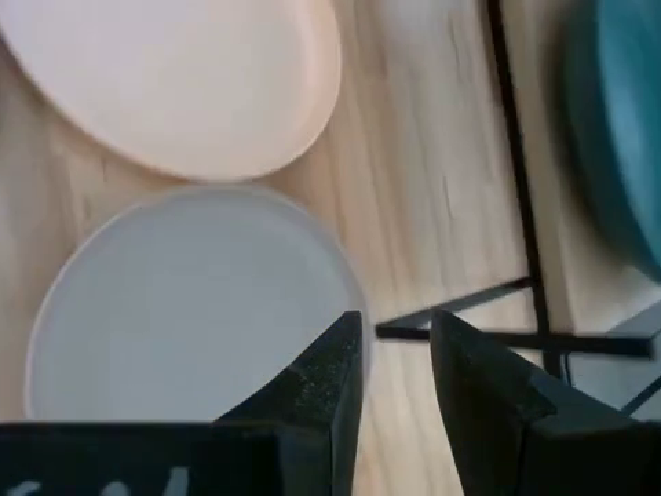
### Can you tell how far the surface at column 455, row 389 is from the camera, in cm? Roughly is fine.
8 centimetres, roughly.

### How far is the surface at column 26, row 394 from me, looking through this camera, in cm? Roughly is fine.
Looks like 21 centimetres.

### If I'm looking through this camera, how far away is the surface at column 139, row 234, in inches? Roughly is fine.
It's 9 inches away.

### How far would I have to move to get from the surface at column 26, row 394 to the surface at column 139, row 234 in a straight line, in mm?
It comes to 88 millimetres.

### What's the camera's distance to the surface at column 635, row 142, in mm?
I'd estimate 184 millimetres.

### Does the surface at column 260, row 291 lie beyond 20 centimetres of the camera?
Yes.

